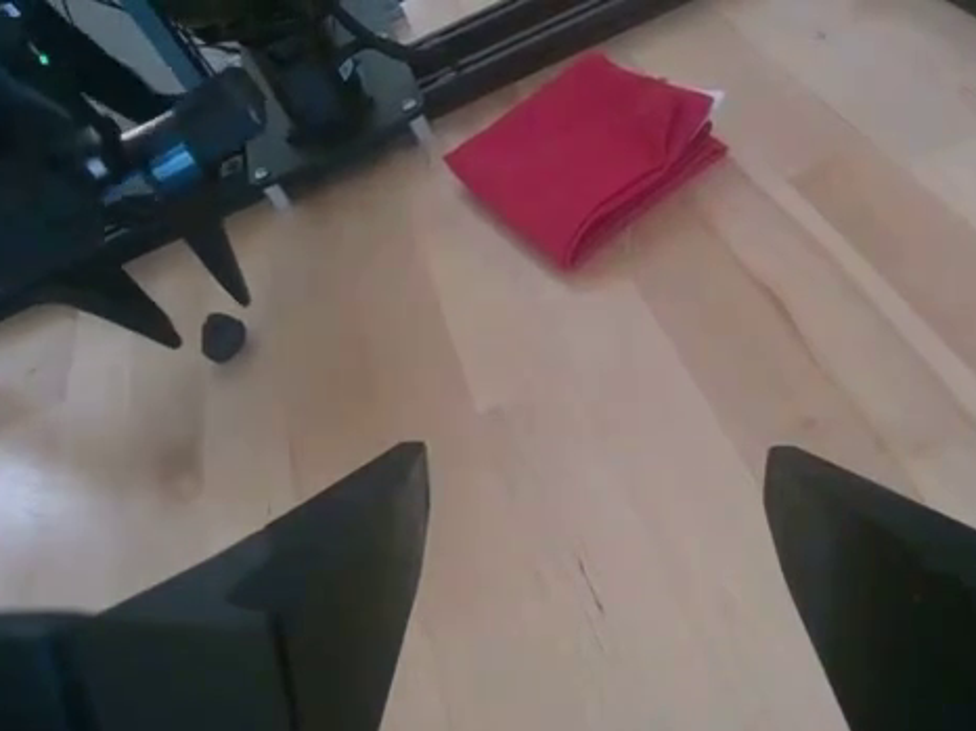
Q: What depth would a depth sensor at the camera report for the berry, in cm? Return JSON.
A: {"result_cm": 38.5}
Q: How wide is the folded red cloth, so I know how far to open the claw, in cm? Return JSON.
A: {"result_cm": 11.7}
Q: Camera distance of the folded red cloth, in cm? Return JSON.
A: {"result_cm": 36.6}
